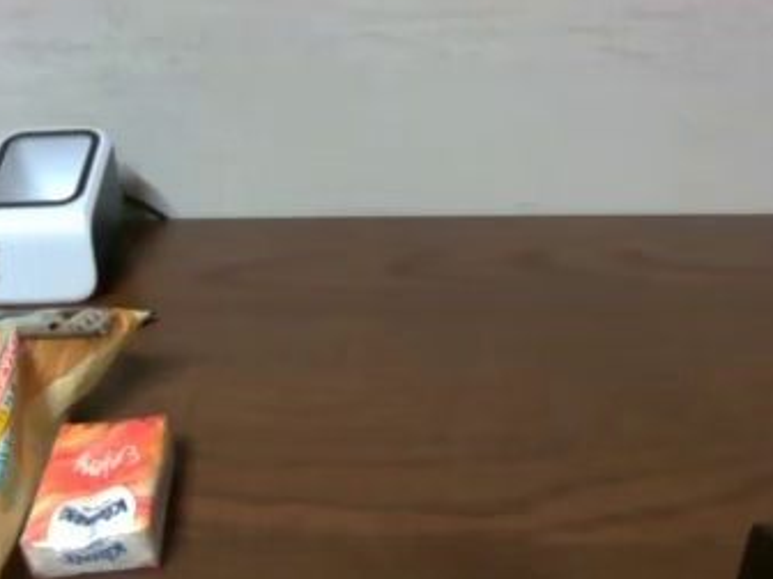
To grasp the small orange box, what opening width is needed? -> 5.2 centimetres
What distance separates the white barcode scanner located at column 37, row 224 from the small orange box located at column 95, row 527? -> 25.4 centimetres
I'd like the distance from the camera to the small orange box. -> 28.9 centimetres
